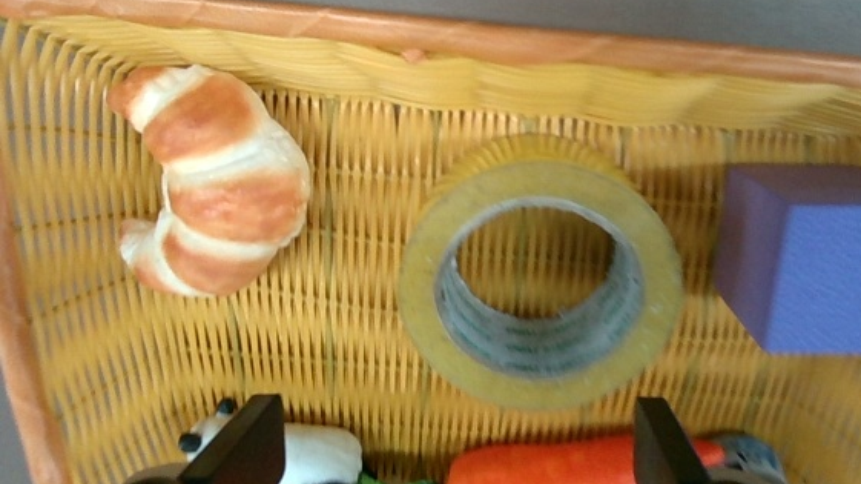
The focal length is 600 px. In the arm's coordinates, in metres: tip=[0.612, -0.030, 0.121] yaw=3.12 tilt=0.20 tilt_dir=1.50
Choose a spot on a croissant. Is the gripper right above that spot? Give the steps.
Croissant: at (206, 183)
Where the gripper would land: (476, 260)
Error right in the image ≈ -0.098 m
Error up in the image ≈ 0.054 m
Image right, in the arm's axes = (cos(yaw), sin(yaw)) = (cos(3.12), sin(3.12)) = (-1.000, 0.022)
Image up, in the arm's axes = (-sin(yaw), cos(yaw)) = (-0.022, -1.000)
Move = error right * image right + error up * image up = -0.098 * (-1.000, 0.022) + 0.054 * (-0.022, -1.000) = (0.097, -0.056) m
New position = tip + move = (0.612, -0.030) + (0.097, -0.056) = (0.709, -0.086) m
Length of the move = sqrt(0.097^2 + (-0.056)^2) = 0.112 m
Lined up (within 0.02 m)? 0.112 >= 0.02, so no
